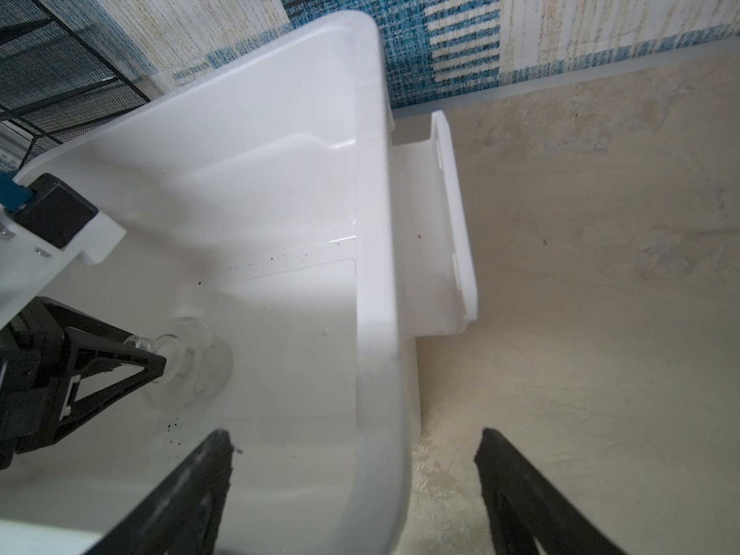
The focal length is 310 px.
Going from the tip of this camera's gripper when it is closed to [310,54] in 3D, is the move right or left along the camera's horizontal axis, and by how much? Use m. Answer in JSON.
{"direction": "left", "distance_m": 0.028}

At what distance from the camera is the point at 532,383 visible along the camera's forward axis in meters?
0.227

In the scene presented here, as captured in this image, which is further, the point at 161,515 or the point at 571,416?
the point at 571,416

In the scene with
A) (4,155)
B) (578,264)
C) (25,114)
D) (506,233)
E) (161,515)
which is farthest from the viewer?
(4,155)

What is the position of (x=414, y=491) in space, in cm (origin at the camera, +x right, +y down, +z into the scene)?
(3.1, 14.2, 22.6)

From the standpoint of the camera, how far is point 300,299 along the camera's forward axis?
0.317 m

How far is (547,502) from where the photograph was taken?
2.70 inches

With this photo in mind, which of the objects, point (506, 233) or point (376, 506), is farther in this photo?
point (506, 233)

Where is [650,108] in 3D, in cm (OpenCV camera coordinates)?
(23.6, -13.3, 27.4)

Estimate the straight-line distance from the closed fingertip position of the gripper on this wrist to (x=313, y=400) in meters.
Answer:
0.191

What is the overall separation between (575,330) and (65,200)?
13.26 inches

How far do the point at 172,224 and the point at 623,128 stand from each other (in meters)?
0.419

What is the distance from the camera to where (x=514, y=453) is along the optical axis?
0.278 ft

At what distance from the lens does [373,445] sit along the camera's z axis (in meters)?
0.088

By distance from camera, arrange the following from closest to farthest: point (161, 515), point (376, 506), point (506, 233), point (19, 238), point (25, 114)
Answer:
point (161, 515), point (376, 506), point (19, 238), point (506, 233), point (25, 114)

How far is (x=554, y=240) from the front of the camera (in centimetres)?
25.9

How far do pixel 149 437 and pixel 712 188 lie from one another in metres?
0.527

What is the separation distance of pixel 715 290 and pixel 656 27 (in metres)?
0.240

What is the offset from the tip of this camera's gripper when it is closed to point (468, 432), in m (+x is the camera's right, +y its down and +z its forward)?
(0.076, 0.054, 0.134)

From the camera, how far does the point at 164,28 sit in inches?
14.02

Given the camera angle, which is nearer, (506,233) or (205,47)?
(506,233)

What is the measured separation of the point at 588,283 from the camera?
0.786 feet

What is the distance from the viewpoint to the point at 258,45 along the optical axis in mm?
358

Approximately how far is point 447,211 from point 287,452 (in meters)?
0.232

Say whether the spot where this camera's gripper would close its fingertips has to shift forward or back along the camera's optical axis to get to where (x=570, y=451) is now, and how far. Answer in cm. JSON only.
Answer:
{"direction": "forward", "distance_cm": 11.3}

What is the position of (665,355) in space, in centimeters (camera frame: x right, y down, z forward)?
(18.8, 4.7, 21.0)

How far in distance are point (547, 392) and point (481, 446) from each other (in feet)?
0.514
